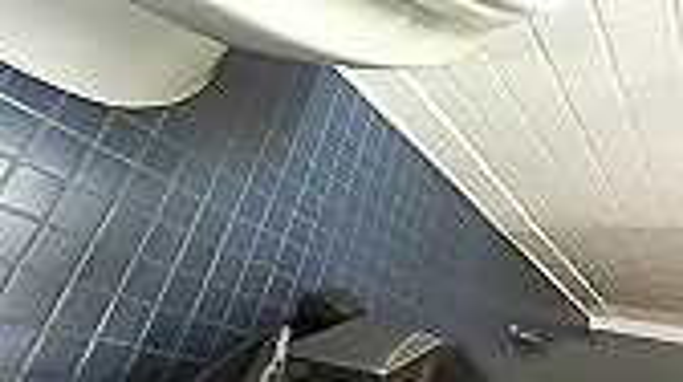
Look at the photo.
For this image, determine the depth of the surface at (400, 266). Use a full sentence.
From where the picture was taken, the surface at (400, 266) is about 85.4 cm away.
For this image, determine the depth of the surface at (335, 111). Use a full sentence.
From where the picture was taken, the surface at (335, 111) is about 74.9 cm away.
For this image, determine the depth of the surface at (327, 209). Use a full sentence.
From where the picture was taken, the surface at (327, 209) is about 70.9 cm away.
For this image, determine the depth of the surface at (331, 294). Use a full sentence.
From where the picture was taken, the surface at (331, 294) is about 59.9 cm away.
For this image, determine the depth of the surface at (416, 347). Use a full sentence.
From where the picture was taken, the surface at (416, 347) is about 43.7 cm away.
For this image, determine the depth of the surface at (205, 290). Use a full sentence.
From where the picture was taken, the surface at (205, 290) is about 53.5 cm away.
